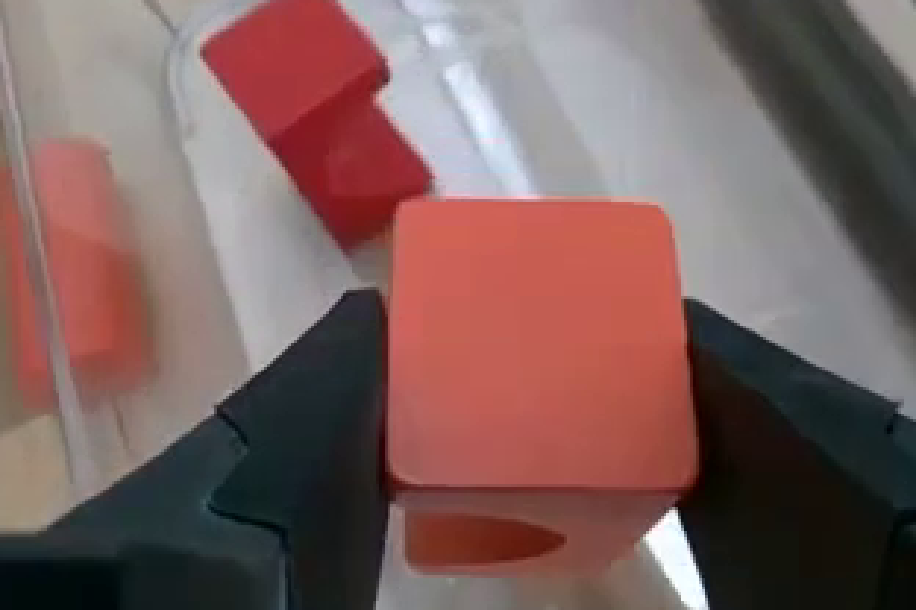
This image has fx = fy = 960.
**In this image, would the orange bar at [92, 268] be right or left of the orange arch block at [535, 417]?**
left

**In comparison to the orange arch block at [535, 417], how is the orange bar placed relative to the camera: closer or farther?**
farther

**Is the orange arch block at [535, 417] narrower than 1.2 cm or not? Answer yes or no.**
no

